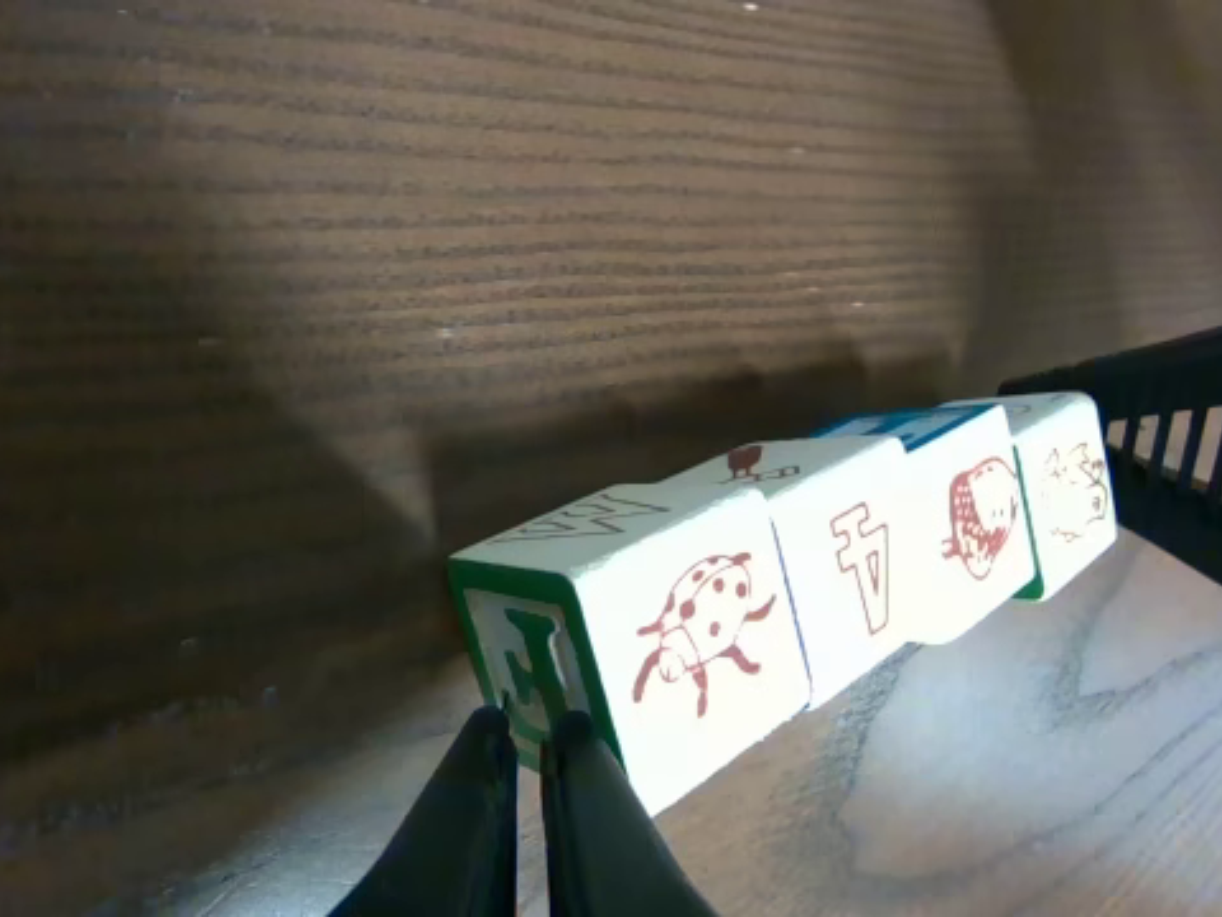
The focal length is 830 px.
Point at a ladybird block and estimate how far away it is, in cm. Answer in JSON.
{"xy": [622, 602], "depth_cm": 8.9}
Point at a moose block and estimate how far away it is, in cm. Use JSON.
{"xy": [826, 480], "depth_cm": 10.6}
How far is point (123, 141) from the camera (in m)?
0.089
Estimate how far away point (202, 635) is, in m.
0.092
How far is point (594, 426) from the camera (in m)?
0.124
